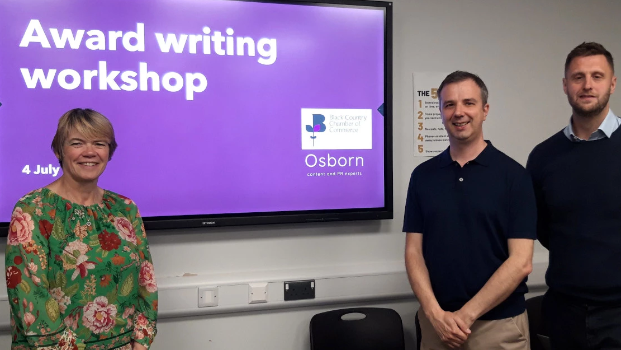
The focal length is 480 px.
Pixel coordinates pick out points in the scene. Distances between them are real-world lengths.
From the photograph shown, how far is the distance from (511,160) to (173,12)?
5.30ft

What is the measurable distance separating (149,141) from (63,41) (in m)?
0.56

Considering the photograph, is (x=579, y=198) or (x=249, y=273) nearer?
(x=579, y=198)

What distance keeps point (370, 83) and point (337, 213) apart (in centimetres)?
69

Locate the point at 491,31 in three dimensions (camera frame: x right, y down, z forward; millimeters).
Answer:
(1013, -802, 2680)

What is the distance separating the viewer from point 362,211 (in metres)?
2.47

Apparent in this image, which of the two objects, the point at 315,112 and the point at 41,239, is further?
the point at 315,112

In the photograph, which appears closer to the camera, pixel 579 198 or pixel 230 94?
pixel 579 198

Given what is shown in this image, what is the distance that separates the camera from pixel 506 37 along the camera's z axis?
8.87 feet

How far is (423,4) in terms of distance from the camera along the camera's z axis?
8.49ft

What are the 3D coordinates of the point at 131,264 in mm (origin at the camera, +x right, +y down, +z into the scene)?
(-602, 299, 1647)

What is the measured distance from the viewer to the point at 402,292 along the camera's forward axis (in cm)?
253

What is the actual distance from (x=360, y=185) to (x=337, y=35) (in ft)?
2.52

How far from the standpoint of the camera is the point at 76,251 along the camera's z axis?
5.10 ft

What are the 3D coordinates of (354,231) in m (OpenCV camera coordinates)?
(0.23, 0.30, 2.54)

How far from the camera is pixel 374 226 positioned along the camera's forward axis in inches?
101

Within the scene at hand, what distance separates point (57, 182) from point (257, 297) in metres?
1.09

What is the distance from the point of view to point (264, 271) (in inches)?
95.4

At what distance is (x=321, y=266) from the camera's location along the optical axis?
8.18ft

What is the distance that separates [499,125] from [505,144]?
0.11 meters

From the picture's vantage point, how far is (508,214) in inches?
66.5
